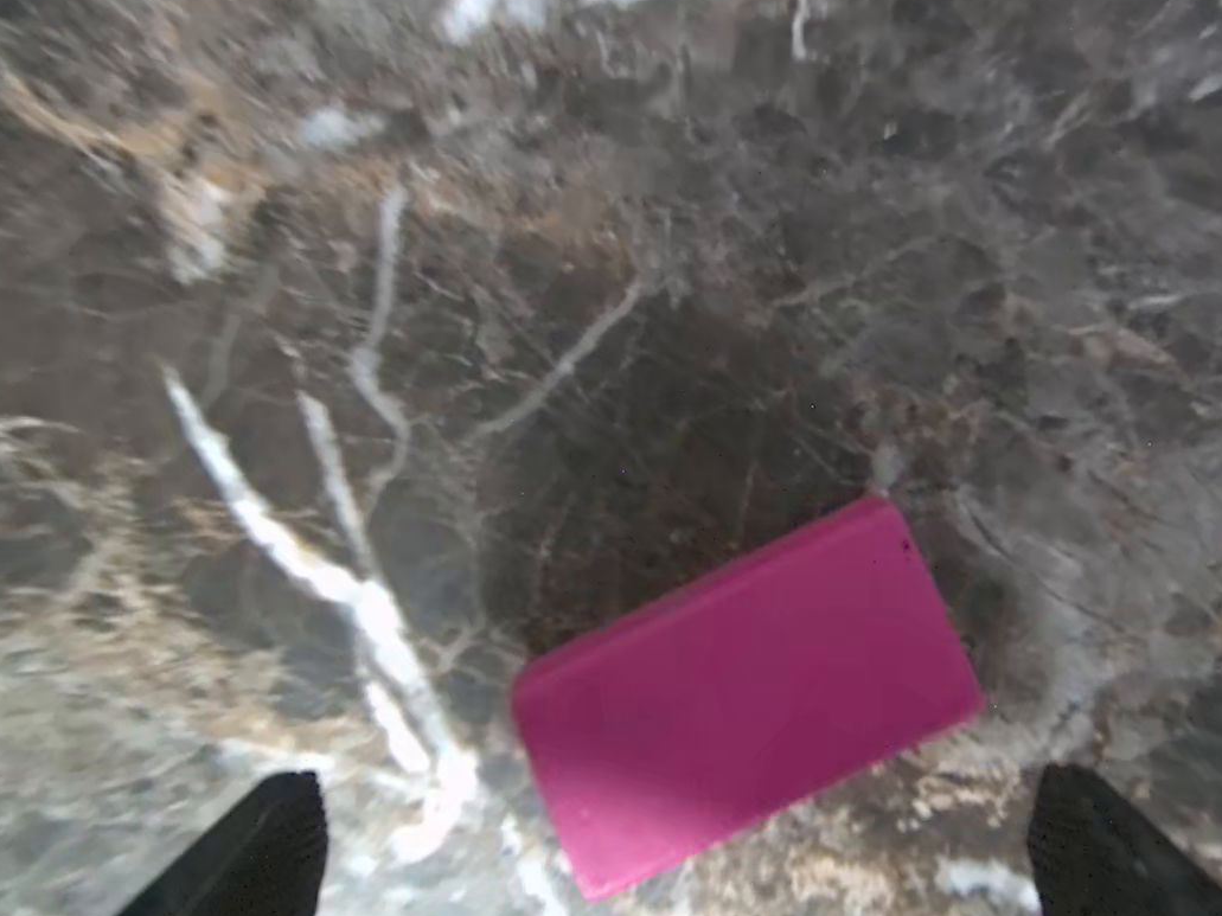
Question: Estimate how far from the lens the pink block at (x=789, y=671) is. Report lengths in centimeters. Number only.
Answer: 10.9

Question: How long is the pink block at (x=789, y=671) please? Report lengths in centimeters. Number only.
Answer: 6.0

